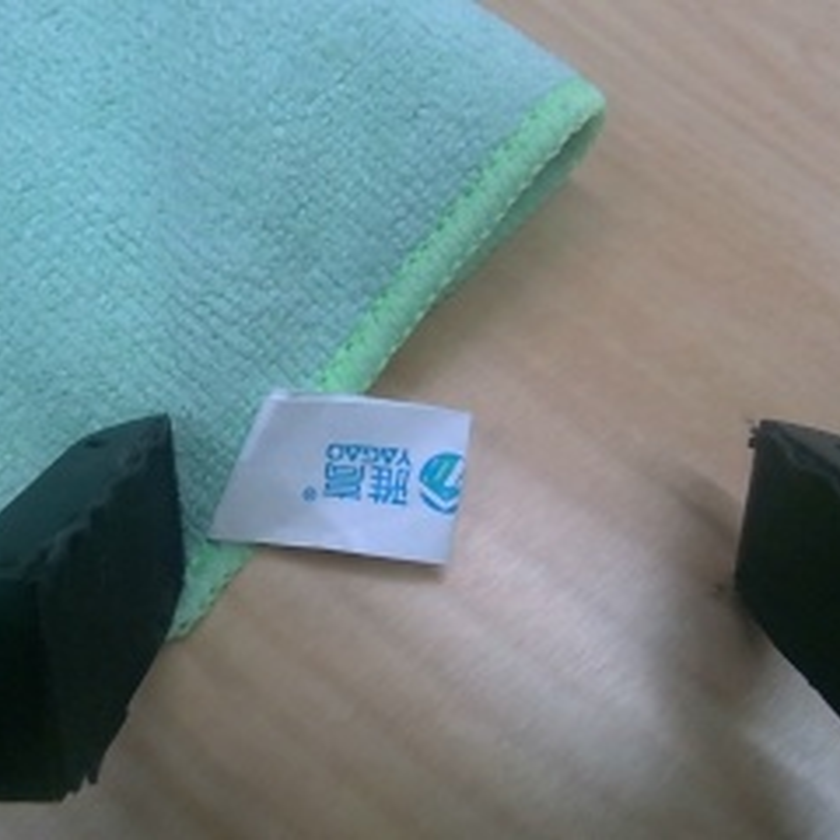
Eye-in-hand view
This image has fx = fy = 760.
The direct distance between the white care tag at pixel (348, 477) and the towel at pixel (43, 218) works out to five centimetres.
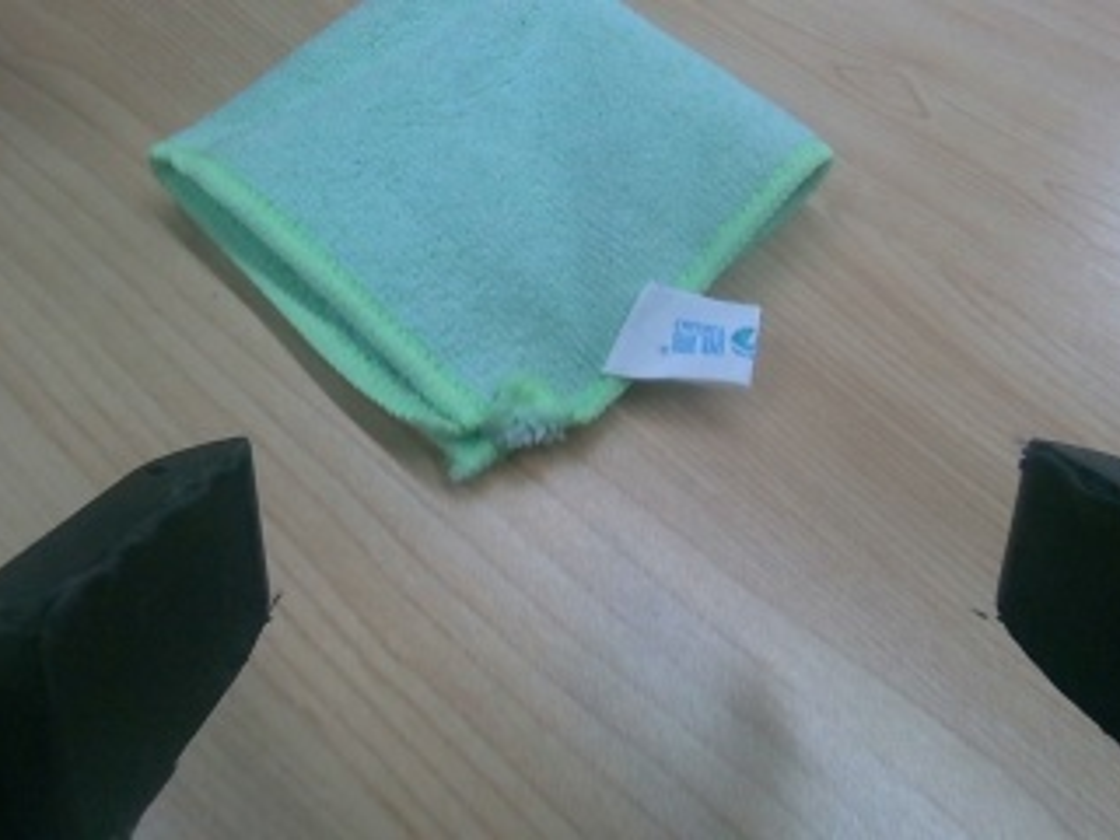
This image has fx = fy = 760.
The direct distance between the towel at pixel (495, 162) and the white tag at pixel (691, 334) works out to six centimetres.
